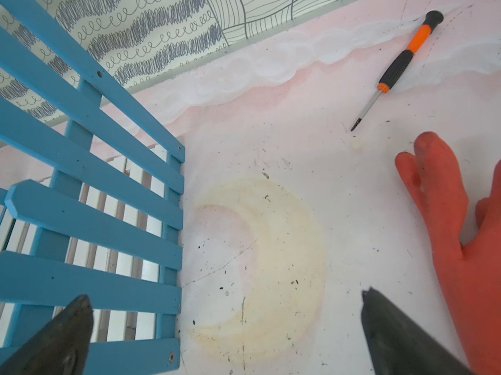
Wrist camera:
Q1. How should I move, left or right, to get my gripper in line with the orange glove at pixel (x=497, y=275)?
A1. right

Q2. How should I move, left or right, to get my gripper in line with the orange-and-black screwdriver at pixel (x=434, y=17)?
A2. right

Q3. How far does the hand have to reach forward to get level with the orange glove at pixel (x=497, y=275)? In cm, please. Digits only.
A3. 5.4

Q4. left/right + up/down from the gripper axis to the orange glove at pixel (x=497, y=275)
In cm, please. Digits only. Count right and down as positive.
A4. 16.0, 4.6

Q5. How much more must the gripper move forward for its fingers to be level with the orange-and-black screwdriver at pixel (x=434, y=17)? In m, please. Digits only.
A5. 0.240

